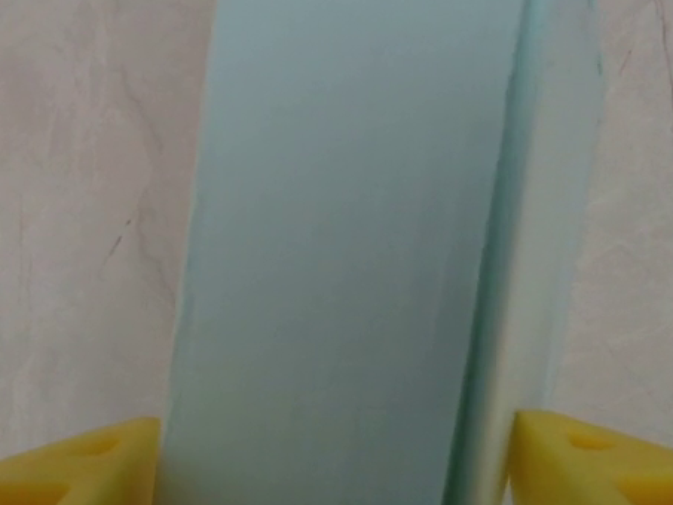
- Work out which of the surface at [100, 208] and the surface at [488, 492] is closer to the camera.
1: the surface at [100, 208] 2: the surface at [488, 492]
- 2
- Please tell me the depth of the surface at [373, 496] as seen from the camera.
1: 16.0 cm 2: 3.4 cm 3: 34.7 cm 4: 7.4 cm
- 4
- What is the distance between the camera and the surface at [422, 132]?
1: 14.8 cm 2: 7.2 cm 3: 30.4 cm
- 2
